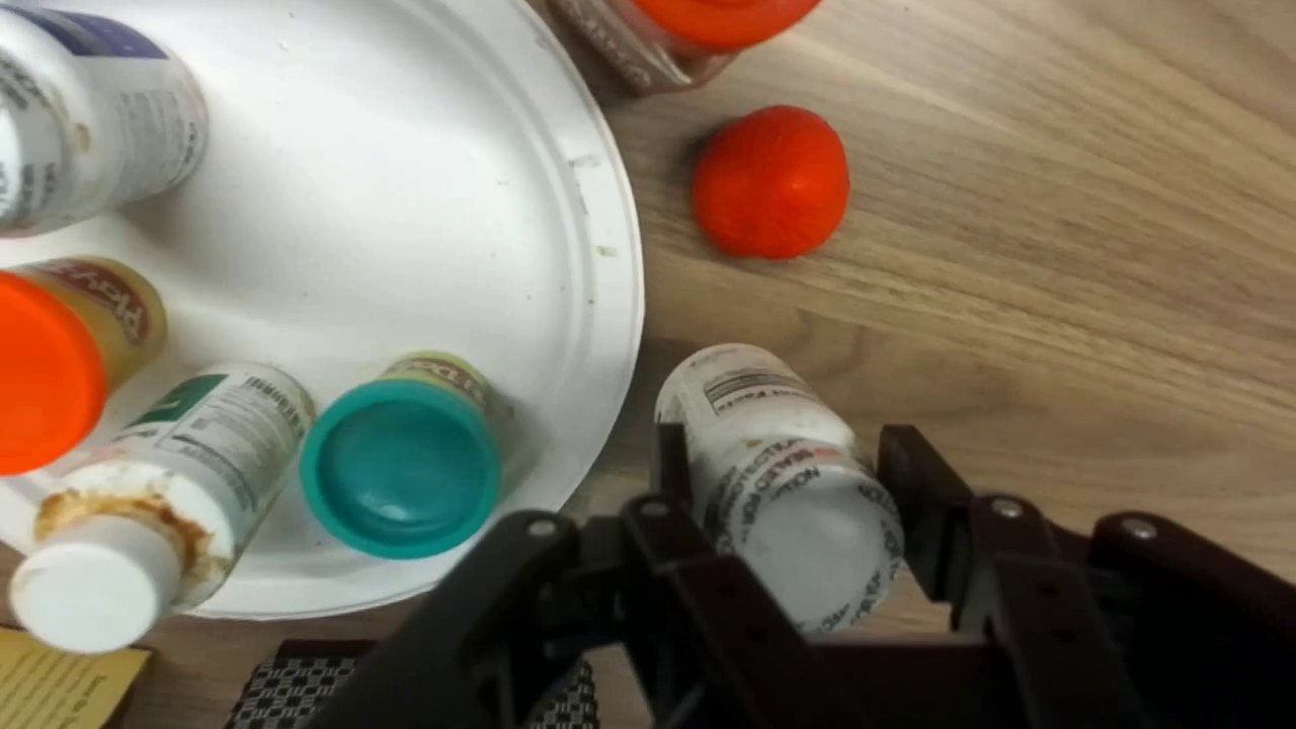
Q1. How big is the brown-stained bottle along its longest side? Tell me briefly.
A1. 0.097 meters, roughly.

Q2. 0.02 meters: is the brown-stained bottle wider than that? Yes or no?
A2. yes

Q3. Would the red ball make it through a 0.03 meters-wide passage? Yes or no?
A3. no

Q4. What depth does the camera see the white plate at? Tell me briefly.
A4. Maybe 0.225 meters.

